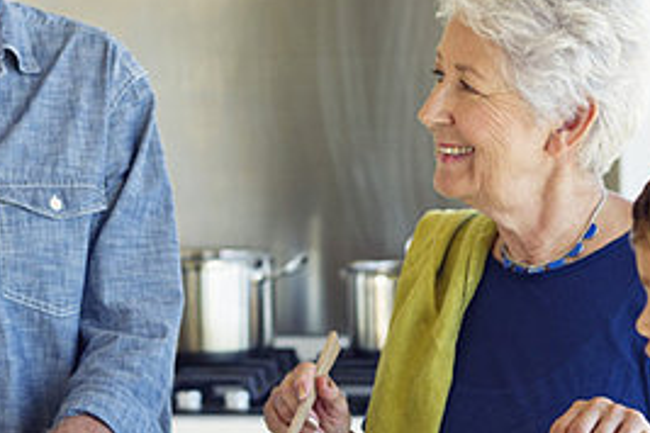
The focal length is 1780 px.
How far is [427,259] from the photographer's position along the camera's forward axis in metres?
2.07

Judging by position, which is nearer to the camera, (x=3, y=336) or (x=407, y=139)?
(x=3, y=336)

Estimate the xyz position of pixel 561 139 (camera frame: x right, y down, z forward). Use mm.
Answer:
(256, -83, 1949)

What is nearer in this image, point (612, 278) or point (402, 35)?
point (612, 278)

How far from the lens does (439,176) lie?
195 centimetres

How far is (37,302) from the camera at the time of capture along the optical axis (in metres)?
1.94

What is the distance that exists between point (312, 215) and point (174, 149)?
320mm

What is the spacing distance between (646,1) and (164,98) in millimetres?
1857

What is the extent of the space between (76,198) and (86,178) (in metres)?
0.02

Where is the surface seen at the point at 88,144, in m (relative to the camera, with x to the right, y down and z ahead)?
(-0.26, -0.08, 1.98)

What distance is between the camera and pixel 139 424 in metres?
1.88

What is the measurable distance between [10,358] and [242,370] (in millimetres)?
1213

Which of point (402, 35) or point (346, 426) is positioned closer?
point (346, 426)

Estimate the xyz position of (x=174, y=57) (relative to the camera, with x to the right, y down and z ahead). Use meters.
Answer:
(-0.31, -0.33, 3.69)

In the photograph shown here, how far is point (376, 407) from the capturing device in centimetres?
199

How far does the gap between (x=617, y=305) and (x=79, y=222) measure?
596mm

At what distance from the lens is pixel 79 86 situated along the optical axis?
2.00 meters

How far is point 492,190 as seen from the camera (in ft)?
6.34

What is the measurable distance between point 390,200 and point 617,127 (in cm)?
170

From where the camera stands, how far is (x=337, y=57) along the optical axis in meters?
3.67

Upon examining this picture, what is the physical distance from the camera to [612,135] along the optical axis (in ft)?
6.46
